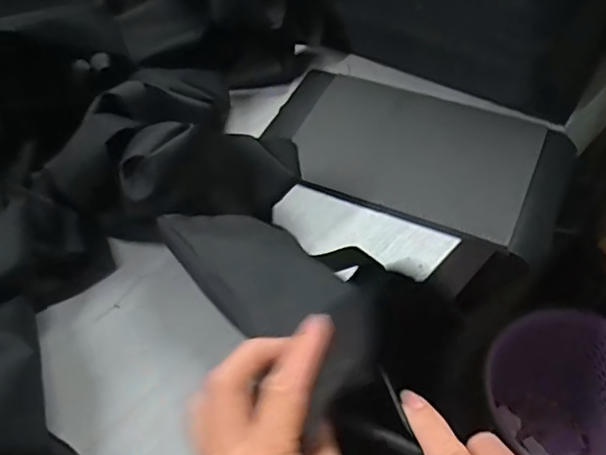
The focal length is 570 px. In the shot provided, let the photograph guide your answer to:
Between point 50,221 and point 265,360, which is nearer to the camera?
point 265,360

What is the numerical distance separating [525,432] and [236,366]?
0.948 metres

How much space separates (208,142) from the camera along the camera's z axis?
0.395 meters

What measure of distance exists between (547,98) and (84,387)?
0.473 m

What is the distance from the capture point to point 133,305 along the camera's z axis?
47.2cm

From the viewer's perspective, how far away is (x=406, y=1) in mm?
548

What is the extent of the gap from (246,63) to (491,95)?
0.829 feet

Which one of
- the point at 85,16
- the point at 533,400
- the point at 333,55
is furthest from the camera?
the point at 533,400

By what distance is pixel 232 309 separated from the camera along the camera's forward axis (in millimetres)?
342

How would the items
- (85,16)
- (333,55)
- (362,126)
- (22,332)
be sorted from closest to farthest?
(22,332) → (85,16) → (362,126) → (333,55)

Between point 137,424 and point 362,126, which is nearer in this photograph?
point 137,424

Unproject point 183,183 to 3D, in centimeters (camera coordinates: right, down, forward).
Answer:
(-8.2, -3.0, 39.2)

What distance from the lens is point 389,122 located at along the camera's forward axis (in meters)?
0.569

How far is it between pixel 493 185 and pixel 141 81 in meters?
0.327

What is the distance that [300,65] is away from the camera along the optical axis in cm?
63.8

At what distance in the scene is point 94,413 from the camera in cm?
41.8

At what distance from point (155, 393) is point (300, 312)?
6.33 inches

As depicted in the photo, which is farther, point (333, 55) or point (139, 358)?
point (333, 55)

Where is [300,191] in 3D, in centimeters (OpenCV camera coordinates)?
(-0.2, -3.3, 52.6)

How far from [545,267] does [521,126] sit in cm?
47.4

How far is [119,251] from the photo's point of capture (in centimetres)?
50.4

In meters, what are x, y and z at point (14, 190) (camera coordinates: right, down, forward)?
(-0.239, -0.031, 0.473)

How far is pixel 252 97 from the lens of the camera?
2.012ft
